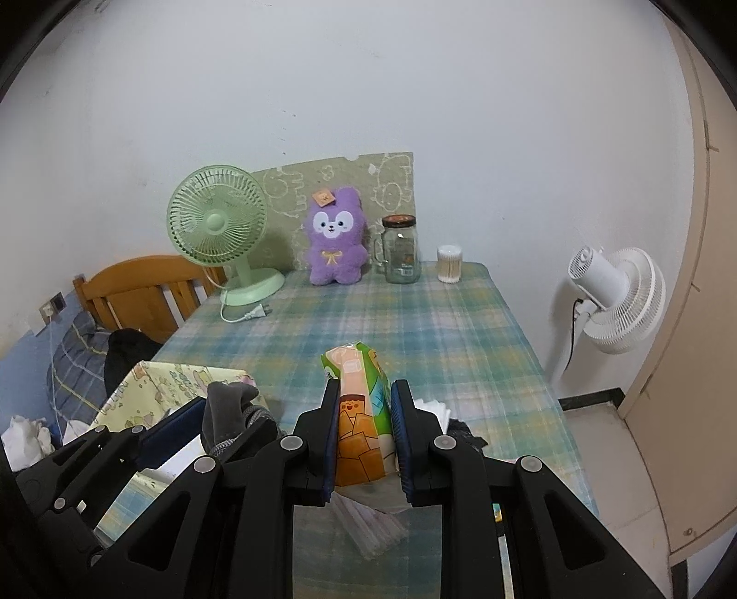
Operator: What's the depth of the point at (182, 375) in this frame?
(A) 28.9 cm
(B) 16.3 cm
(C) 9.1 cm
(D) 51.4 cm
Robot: (A) 28.9 cm
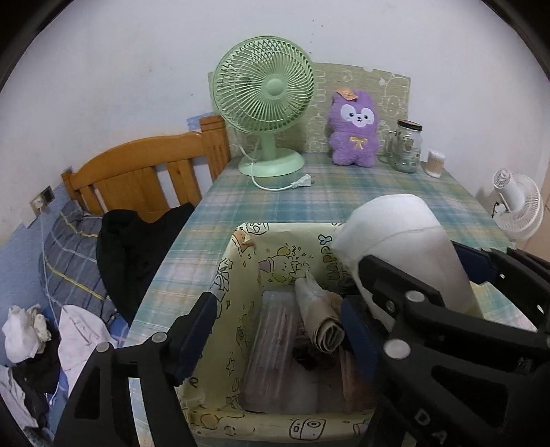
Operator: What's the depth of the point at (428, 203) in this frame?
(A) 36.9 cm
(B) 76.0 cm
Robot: (A) 36.9 cm
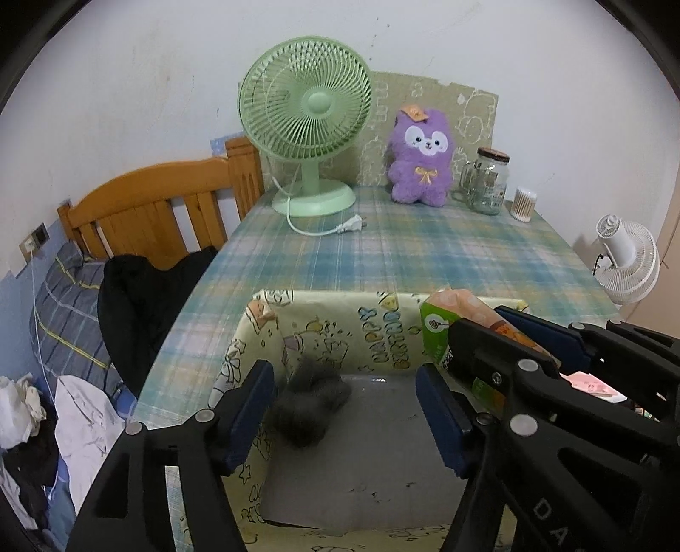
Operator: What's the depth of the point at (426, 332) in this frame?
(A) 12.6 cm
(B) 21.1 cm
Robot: (A) 12.6 cm
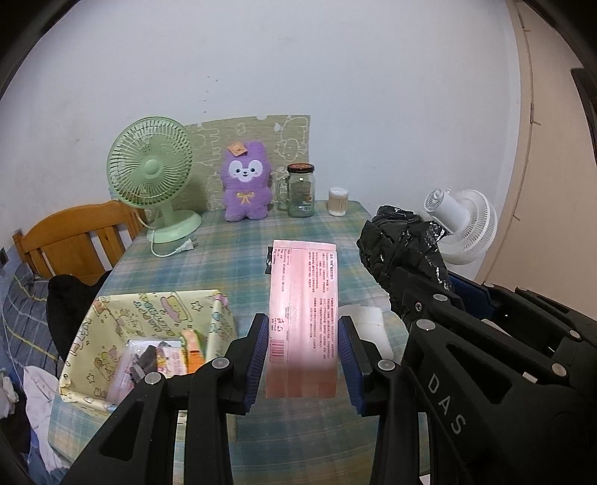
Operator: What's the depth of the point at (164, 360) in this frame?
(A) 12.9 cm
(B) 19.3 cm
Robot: (B) 19.3 cm
